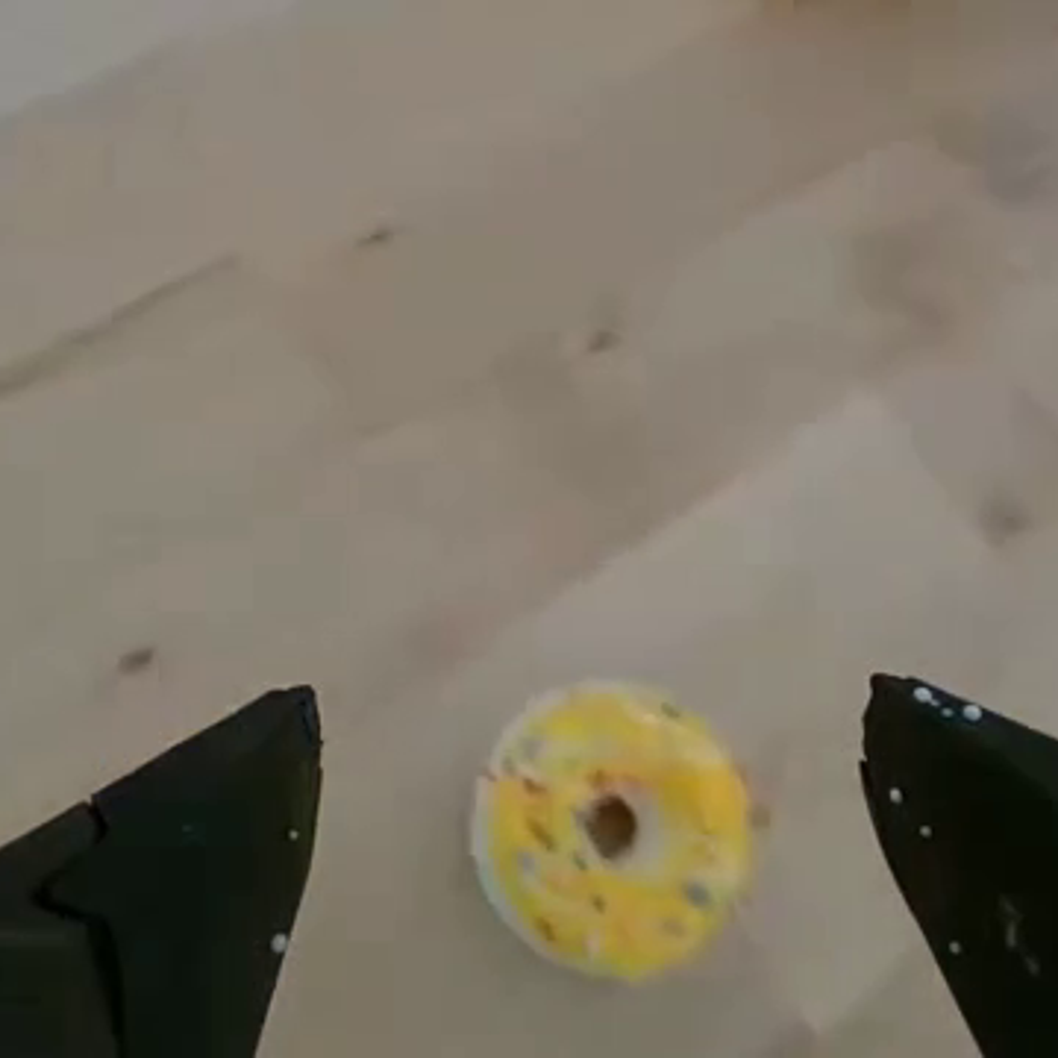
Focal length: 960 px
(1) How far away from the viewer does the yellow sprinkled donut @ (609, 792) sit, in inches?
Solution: 6.7 inches
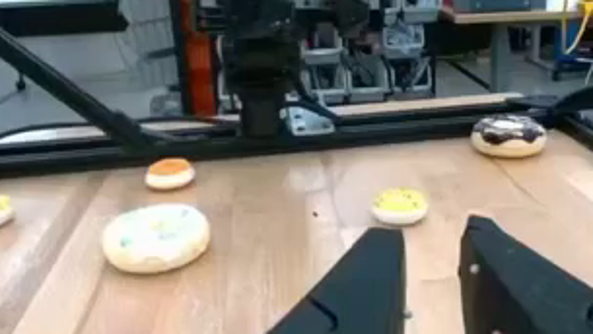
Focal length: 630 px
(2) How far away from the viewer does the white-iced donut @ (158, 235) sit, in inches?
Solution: 18.6 inches
